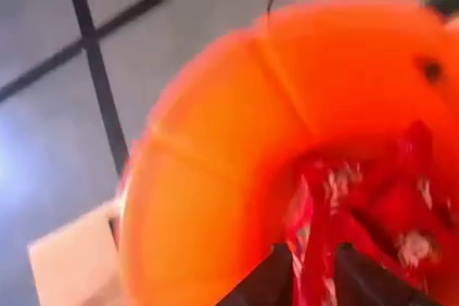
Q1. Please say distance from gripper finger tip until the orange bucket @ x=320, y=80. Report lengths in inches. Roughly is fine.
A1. Something like 4 inches.

